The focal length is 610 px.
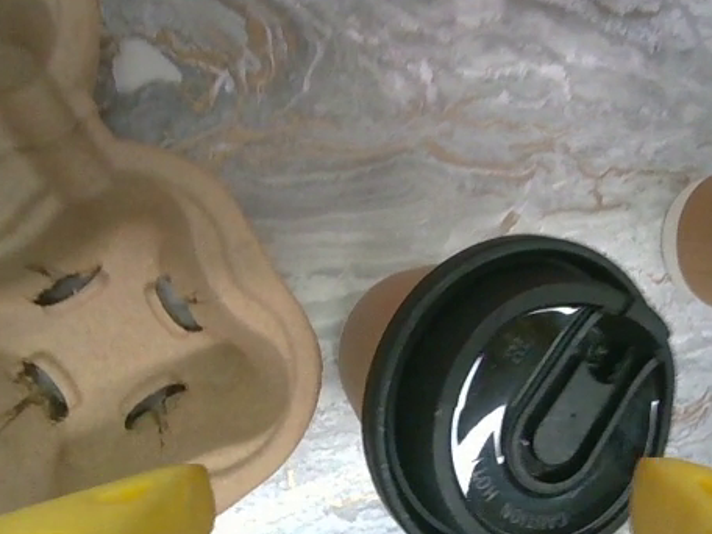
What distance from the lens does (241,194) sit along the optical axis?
227mm

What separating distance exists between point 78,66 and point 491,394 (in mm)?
130

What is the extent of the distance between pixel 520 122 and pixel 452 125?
3.2 cm

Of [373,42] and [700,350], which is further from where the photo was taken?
[700,350]

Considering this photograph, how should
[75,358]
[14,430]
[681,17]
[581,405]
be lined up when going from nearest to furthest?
[581,405], [14,430], [75,358], [681,17]

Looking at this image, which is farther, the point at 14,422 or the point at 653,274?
the point at 653,274

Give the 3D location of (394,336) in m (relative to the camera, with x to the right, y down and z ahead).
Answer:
(0.009, 0.017, 0.146)

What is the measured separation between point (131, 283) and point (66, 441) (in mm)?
53

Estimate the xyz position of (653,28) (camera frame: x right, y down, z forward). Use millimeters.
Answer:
(138, -111, 272)

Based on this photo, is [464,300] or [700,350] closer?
[464,300]

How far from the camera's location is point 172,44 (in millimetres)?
219

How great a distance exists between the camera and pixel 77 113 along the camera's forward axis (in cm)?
16.1

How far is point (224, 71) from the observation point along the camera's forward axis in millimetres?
223

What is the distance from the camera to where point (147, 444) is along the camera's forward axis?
0.629 feet

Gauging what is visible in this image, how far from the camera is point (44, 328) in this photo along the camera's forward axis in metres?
0.20

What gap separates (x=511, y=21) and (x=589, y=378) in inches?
6.68

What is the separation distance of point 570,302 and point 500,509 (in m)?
0.05

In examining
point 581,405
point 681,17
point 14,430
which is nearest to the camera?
point 581,405

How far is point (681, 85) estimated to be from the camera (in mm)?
277

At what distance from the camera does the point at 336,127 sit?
23.5 cm

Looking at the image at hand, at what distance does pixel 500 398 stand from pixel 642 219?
6.92 inches

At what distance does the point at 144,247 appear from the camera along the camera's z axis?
20.1 centimetres

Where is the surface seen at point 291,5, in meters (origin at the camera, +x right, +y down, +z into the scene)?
(-0.024, -0.097, 0.229)
